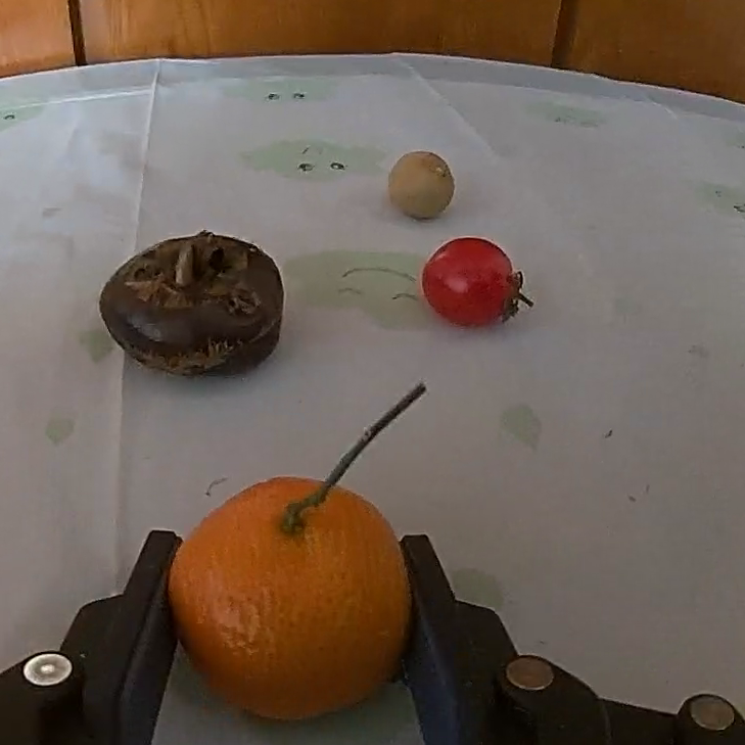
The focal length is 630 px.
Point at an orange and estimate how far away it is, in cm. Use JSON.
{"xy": [287, 622], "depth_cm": 8.5}
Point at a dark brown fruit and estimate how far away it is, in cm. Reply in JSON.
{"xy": [196, 305], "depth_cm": 15.4}
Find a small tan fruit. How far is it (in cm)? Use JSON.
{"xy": [418, 184], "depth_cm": 22.4}
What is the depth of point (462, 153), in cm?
28.2
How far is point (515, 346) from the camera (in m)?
0.179
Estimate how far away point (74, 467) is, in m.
0.141
